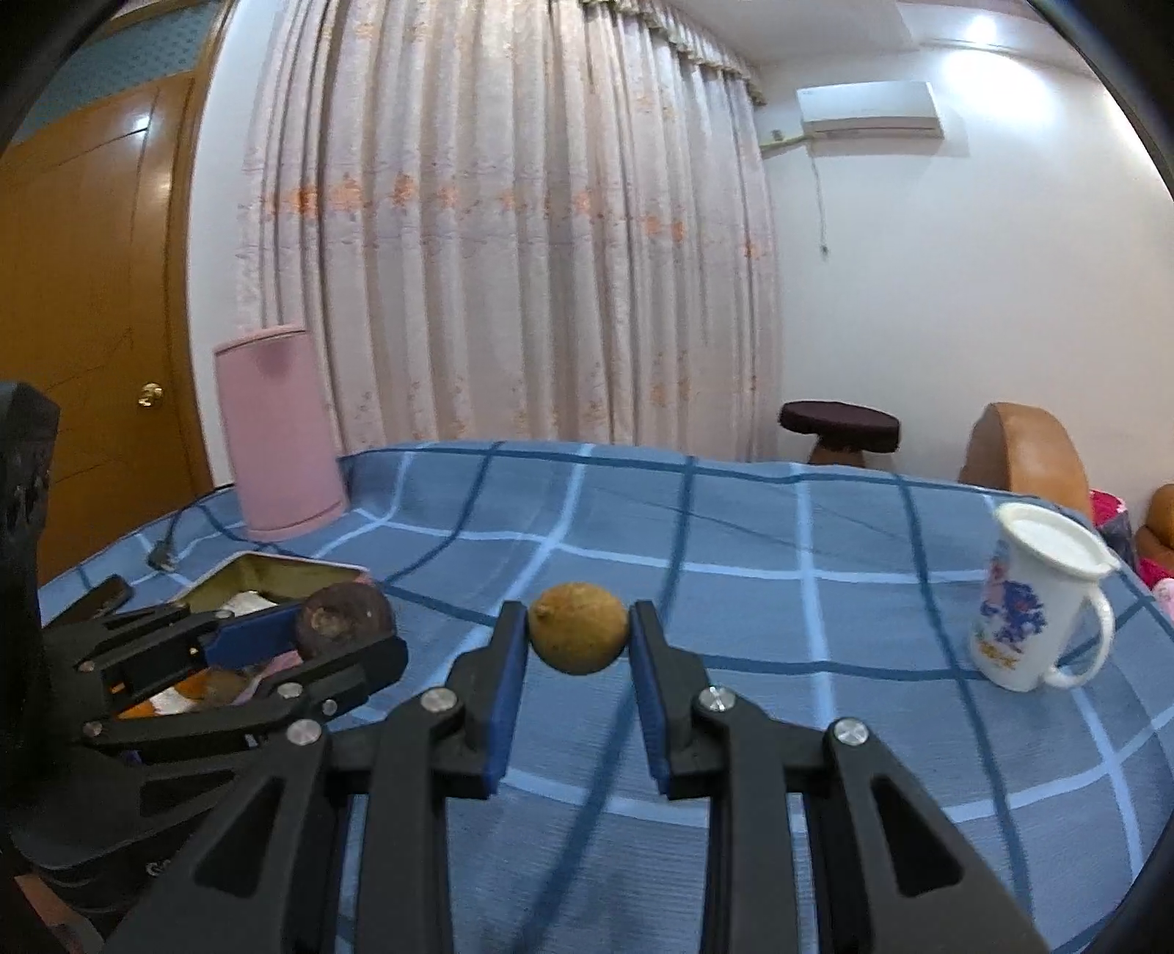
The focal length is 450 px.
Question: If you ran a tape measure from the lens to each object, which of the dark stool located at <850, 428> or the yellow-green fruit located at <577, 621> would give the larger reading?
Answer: The dark stool.

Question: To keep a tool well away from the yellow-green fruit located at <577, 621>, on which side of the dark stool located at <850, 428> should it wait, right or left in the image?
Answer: Right.

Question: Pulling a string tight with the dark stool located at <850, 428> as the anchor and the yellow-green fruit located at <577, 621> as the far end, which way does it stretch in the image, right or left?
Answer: Left.

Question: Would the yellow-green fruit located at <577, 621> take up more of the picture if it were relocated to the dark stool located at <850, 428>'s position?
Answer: No.

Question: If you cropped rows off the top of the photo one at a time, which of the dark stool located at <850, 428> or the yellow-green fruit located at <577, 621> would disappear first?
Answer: The dark stool.

